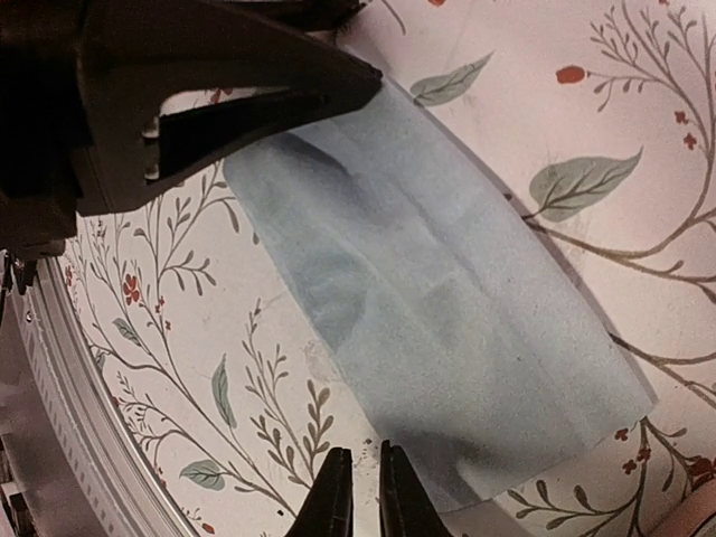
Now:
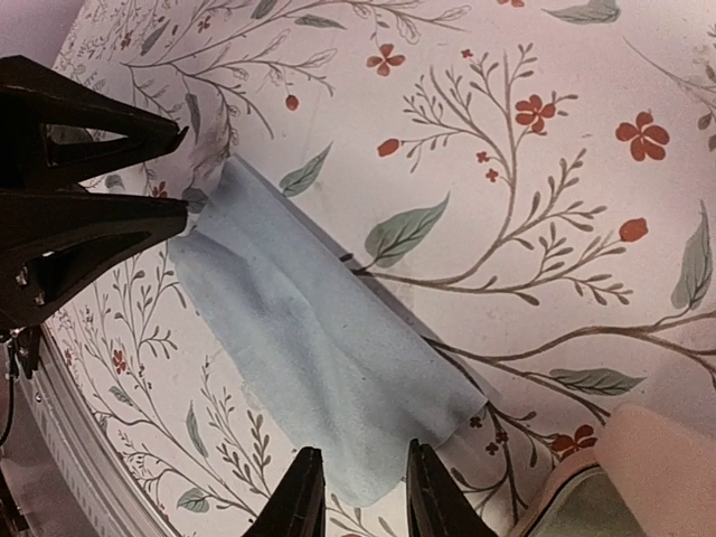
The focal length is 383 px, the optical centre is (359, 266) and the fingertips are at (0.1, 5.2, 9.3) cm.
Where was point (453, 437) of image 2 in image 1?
[594, 449]
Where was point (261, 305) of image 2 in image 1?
[363, 238]
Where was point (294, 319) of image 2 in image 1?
[418, 264]
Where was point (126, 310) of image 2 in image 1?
[151, 226]
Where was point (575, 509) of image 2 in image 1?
out of view
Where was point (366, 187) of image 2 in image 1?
[538, 115]
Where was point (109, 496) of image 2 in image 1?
[95, 443]
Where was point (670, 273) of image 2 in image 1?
out of view
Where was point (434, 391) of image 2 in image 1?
[601, 387]
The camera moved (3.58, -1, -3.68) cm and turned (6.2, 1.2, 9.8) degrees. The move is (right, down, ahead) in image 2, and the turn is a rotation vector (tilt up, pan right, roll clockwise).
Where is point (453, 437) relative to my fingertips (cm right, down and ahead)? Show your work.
Match in image 1: (594, 449)
Lens distortion: too large to triangulate
Depth ≈ 11.1 cm
Right of the camera ≈ 3.0 cm
Down from the camera ≈ 5.5 cm
From the fingertips = (right, down, depth) - fingertips = (3.0, 5.5, 11.1) - (0.1, 5.2, 9.3) = (2.9, 0.3, 1.8) cm
Is that point where the fingertips would close? maybe
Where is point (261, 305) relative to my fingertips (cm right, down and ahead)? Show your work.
Match in image 1: (363, 238)
Lens distortion: small
Without the rotation = (363, 238) rotated by (-6.2, -1.2, -9.8) degrees = (354, 280)
Parallax in x = 354 - 261 = 93 px
Pixels from centre = 354 - 359 = -5 px
Depth = (focal length · move right - pixels from centre · move ahead) / parallax = (383 · 3.58 - (-5) · (-3.68)) / 93 = (1371.14 - 18.4) / 93 = 1352.74 / 93 = 14.5 cm
Right of the camera ≈ -3.8 cm
Down from the camera ≈ 1.6 cm
From the fingertips = (right, down, depth) - fingertips = (-3.8, 1.6, 14.5) - (0.1, 5.2, 9.3) = (-3.9, -3.6, 5.2) cm
Is that point where the fingertips would close? no
